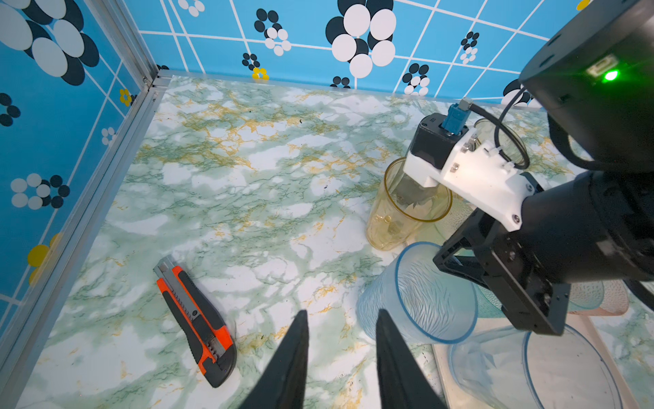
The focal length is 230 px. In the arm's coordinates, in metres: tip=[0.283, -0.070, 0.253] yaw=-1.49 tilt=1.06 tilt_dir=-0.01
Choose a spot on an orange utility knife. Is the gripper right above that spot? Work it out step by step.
Orange utility knife: pixel (196, 319)
Spot straight below the gripper: (308, 341)
Error right in the image ≈ -0.137 m
Error up in the image ≈ 0.022 m
Image right, in the arm's axes = (cos(yaw), sin(yaw)) = (cos(-1.49), sin(-1.49)) = (0.081, -0.997)
Image up, in the arm's axes = (-sin(yaw), cos(yaw)) = (0.997, 0.081)
Move = error right · image right + error up · image up = -0.137 · (0.081, -0.997) + 0.022 · (0.997, 0.081) = (0.011, 0.138) m
Goal = tip + move = (0.283, -0.070) + (0.011, 0.138) = (0.294, 0.068) m
Distance to move = √(0.011² + 0.138²) = 0.138 m
Lined up (within 0.02 m)? 0.138 ≥ 0.02, so no
